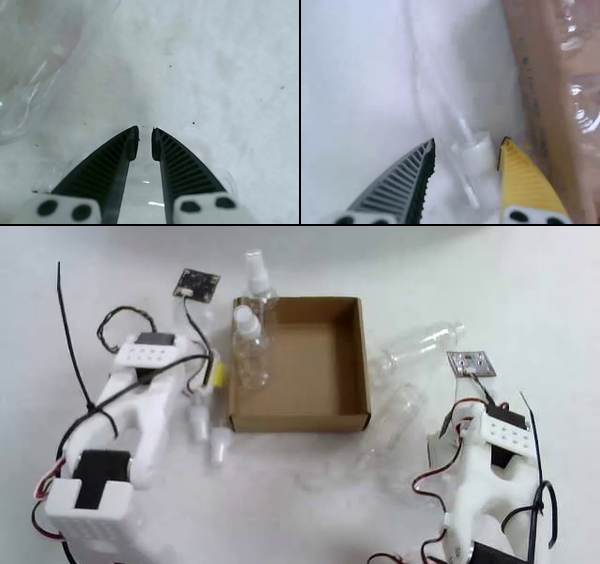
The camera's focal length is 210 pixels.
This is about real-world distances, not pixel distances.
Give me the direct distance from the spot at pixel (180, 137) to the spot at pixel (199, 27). 6.8 cm
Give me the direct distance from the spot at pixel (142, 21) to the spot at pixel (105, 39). 2.3 cm
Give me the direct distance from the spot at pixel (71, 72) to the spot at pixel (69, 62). 0.6 cm
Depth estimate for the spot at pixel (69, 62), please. 12.6 cm
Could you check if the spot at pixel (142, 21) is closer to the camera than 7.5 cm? No
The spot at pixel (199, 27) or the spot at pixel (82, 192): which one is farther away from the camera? The spot at pixel (199, 27)
